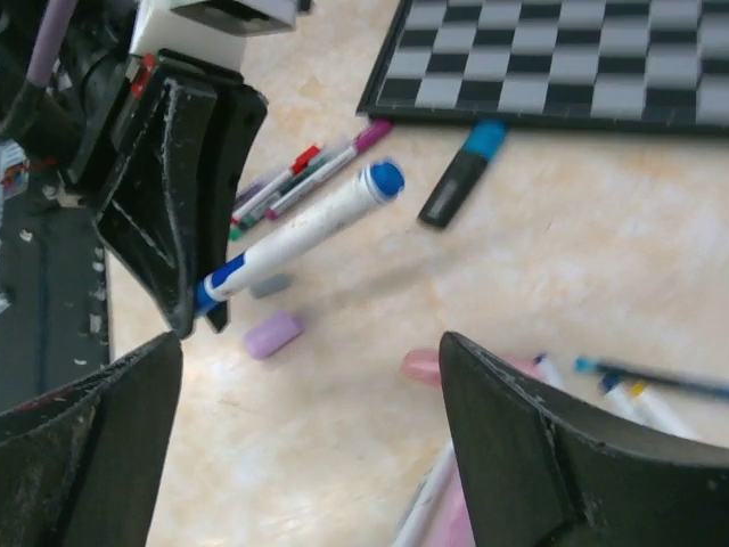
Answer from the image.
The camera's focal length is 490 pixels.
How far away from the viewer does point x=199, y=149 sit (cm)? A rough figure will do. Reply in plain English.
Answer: From where the picture was taken, point x=199, y=149 is about 23 centimetres away.
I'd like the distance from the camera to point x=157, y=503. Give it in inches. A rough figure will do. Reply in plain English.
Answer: From the lens, point x=157, y=503 is about 13 inches away.
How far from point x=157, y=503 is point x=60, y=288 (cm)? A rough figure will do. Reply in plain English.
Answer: A string stretched from point x=60, y=288 to point x=157, y=503 would measure 23 centimetres.
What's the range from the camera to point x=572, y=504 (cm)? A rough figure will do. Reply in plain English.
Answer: Along the camera's viewing axis, point x=572, y=504 is 8 centimetres out.
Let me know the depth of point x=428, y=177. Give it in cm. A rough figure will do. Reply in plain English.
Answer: Relative to the camera, point x=428, y=177 sits at a depth of 43 centimetres.
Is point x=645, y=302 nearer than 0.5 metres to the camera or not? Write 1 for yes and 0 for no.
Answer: 1
